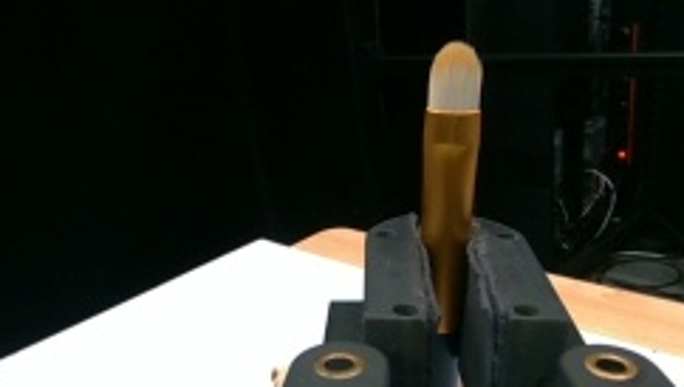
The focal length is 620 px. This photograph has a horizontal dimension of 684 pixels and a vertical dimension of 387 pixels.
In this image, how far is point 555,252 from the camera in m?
1.67

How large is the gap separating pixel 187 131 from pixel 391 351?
1.31m

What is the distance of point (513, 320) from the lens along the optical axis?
0.244 ft

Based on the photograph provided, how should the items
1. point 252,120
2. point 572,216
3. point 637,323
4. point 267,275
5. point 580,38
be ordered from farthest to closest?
1. point 572,216
2. point 580,38
3. point 252,120
4. point 267,275
5. point 637,323

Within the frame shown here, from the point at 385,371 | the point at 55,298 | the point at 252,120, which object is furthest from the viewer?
the point at 252,120

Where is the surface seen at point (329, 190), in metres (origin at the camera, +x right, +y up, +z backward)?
(-0.030, 0.005, -1.623)

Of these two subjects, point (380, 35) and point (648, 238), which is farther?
point (648, 238)

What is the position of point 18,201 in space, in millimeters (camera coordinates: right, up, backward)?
(-563, -17, -1115)

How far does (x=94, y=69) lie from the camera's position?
1.19 meters

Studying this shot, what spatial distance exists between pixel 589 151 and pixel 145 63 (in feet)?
4.18

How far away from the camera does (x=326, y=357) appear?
0.07 metres

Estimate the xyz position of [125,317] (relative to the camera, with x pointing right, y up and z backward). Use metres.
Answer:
(-0.180, -0.105, -0.519)

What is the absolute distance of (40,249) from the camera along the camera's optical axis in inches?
45.21

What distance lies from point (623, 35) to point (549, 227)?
2.057 ft

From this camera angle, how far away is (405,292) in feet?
0.28

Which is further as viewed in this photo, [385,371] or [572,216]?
[572,216]

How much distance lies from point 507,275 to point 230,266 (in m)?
0.52

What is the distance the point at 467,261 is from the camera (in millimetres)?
101

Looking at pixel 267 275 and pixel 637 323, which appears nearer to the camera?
pixel 637 323

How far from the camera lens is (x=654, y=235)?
1868 mm

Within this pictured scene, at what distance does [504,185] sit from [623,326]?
1.10m

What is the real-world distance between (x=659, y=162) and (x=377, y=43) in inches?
37.03

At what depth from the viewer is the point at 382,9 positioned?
1.50 meters
